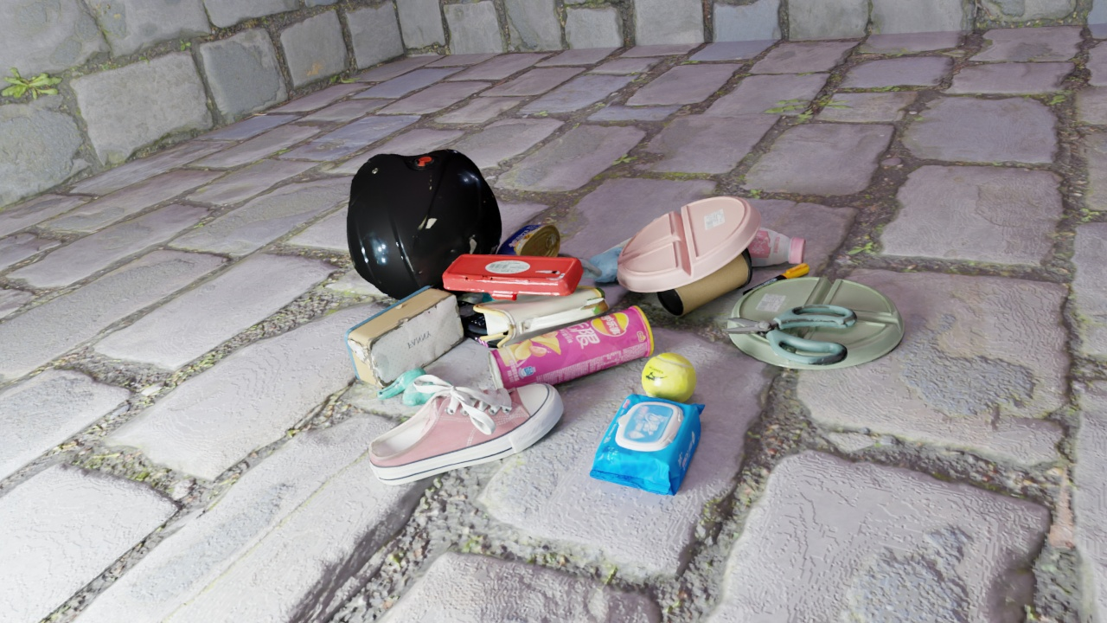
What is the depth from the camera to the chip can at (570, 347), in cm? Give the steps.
Edges: (491, 375), (651, 327)
Real span across the line of sight ≈ 22.0 cm
Apparent span = √((651 - 491)² + (375 - 327)²) = 167 px
Focal length ≈ 790 px
Depth = focal length × real span / apparent span = 790 × 22.0 / 167 = 104.1 cm
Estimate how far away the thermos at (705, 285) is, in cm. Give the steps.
Edges: (662, 307), (751, 263)
Real span across the line of sight ≈ 14.6 cm
Apparent span = √((751 - 662)² + (307 - 263)²) = 99 px
Depth = focal length × real span / apparent span = 790 × 14.6 / 99 = 116.5 cm
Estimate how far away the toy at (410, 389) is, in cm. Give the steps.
Edges: (380, 399), (421, 368)
Real span across the line of sight ≈ 7.0 cm
Apparent span = √((421 - 380)² + (399 - 368)²) = 51 px
Depth = focal length × real span / apparent span = 790 × 7.0 / 51 = 108.4 cm
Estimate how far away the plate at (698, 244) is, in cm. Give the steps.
Edges: (617, 279), (757, 210)
Real span across the line of sight ≈ 23.2 cm
Apparent span = √((757 - 617)² + (279 - 210)²) = 156 px
Depth = focal length × real span / apparent span = 790 × 23.2 / 156 = 117.5 cm
